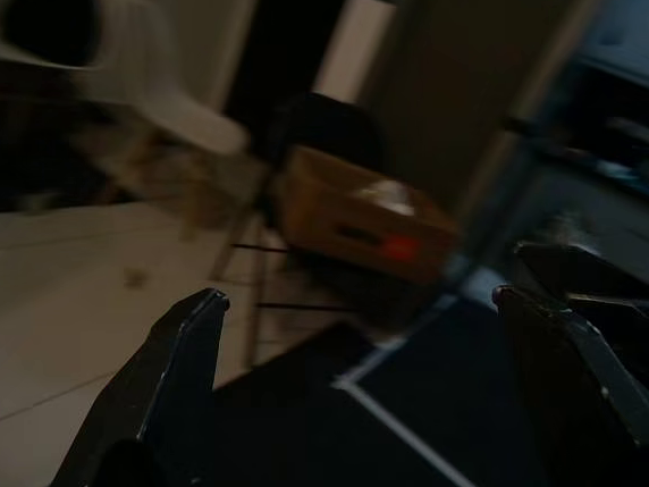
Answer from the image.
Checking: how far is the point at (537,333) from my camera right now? 8.8 centimetres.
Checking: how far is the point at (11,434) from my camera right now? 86.0 centimetres.
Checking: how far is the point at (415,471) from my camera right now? 106.5 centimetres.
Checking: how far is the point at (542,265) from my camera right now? 20.1 centimetres.
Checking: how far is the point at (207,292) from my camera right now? 10.0 centimetres.
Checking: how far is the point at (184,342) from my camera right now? 8.3 centimetres.
